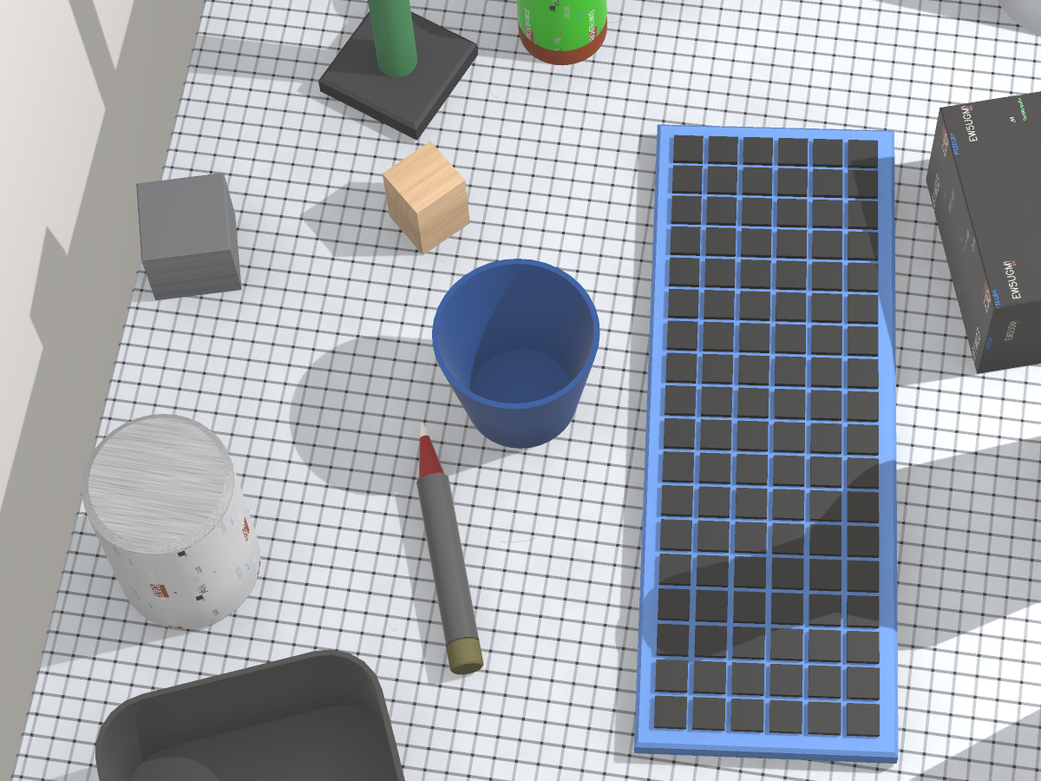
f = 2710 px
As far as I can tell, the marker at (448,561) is 1.38 m from the camera.
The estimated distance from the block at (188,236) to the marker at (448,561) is 0.22 m.
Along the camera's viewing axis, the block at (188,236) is 1.43 m out.
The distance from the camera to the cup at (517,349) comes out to 1.45 m.
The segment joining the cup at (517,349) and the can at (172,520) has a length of 0.24 m.
